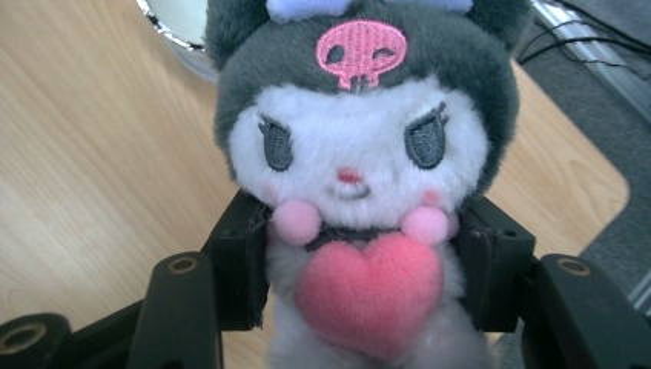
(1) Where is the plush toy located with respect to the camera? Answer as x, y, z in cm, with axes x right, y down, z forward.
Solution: 0.9, -1.7, 6.9
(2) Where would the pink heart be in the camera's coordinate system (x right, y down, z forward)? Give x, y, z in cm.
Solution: 0.9, 2.1, 6.8
